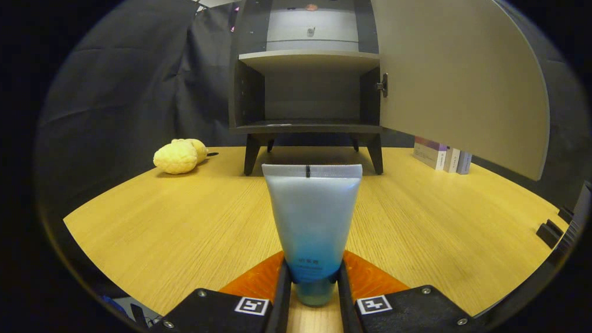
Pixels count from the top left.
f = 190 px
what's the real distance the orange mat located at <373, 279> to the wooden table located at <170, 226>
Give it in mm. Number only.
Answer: 314
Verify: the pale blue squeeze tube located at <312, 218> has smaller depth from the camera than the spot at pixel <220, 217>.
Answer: Yes
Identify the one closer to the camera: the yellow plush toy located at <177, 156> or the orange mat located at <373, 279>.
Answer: orange mat
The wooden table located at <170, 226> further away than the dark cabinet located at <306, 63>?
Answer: No
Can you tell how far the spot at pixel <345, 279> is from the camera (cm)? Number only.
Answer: 9.3
